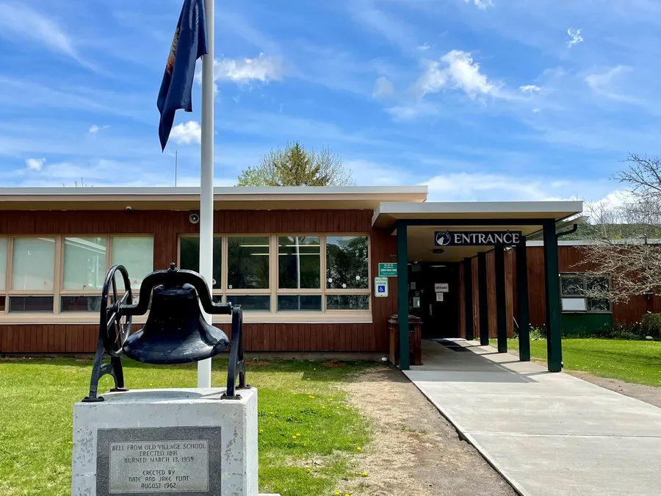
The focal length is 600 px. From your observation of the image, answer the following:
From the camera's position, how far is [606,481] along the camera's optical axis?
14.7ft

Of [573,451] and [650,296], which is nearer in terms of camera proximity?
[573,451]

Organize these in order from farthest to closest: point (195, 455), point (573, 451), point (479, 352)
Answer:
1. point (479, 352)
2. point (573, 451)
3. point (195, 455)

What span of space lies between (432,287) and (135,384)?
466 inches

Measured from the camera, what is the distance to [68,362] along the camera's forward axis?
1075 cm

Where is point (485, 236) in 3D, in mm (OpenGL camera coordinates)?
(2772, 211, -10946)

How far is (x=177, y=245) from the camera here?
1194 centimetres

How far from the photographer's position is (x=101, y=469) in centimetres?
314

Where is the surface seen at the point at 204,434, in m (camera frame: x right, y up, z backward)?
(-0.68, -1.00, -3.20)

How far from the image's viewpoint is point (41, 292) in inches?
463

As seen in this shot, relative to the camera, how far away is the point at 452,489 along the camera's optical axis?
4.32 m

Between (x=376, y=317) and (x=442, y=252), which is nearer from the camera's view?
(x=376, y=317)

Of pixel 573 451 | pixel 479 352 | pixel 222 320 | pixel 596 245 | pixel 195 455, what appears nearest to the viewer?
pixel 195 455

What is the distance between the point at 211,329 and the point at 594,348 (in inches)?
539

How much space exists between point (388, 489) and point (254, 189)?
7747 millimetres

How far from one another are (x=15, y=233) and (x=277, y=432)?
8627 millimetres

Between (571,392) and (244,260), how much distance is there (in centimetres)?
638

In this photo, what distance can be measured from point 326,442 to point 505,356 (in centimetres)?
852

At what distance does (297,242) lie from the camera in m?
12.0

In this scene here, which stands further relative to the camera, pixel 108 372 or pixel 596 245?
pixel 596 245

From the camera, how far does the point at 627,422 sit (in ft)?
21.5

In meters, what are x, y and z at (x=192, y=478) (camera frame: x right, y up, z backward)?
(-0.73, -1.23, -3.18)

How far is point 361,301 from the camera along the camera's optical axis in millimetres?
12016
